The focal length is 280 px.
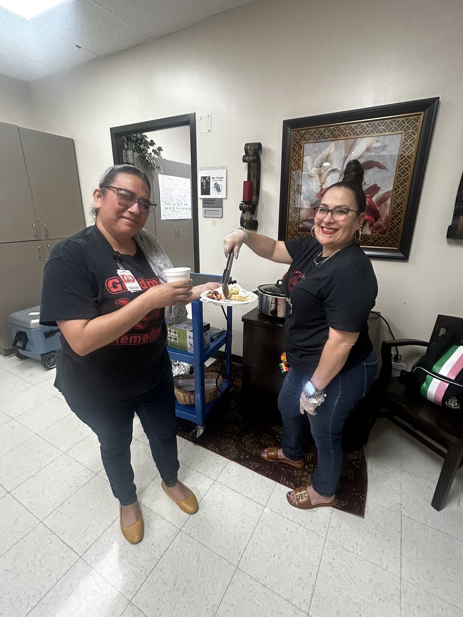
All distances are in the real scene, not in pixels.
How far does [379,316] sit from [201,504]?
154cm

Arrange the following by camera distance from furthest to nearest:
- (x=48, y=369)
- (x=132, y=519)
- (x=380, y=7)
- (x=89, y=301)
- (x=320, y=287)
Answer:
(x=48, y=369), (x=380, y=7), (x=132, y=519), (x=320, y=287), (x=89, y=301)

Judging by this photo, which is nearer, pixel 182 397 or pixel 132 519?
pixel 132 519

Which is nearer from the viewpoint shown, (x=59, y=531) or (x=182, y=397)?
(x=59, y=531)

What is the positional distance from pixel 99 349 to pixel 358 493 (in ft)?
4.95

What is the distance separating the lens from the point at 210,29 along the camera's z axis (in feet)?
6.58

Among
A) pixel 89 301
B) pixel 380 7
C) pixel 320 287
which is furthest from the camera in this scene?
pixel 380 7

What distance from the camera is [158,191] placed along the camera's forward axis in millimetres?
3510

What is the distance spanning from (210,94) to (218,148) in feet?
1.25

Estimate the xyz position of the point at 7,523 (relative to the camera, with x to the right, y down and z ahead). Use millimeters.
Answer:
(-1078, 1038, 1341)

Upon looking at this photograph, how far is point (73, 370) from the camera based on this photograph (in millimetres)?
1021

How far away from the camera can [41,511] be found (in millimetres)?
1394

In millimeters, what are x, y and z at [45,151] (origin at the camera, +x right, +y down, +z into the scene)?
(-1874, -1580, 2795)

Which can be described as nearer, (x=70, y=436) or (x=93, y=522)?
(x=93, y=522)

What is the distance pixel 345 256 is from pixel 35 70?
3.69m

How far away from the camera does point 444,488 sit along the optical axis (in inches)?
53.8

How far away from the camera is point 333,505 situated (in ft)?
4.65

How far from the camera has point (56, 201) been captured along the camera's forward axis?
2.96 metres

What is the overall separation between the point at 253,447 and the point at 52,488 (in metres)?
1.15

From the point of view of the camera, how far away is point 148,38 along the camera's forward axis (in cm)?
221

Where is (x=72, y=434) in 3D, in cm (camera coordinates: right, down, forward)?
(-108, 86, 188)

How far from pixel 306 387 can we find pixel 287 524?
28.6 inches

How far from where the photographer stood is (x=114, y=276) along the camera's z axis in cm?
94
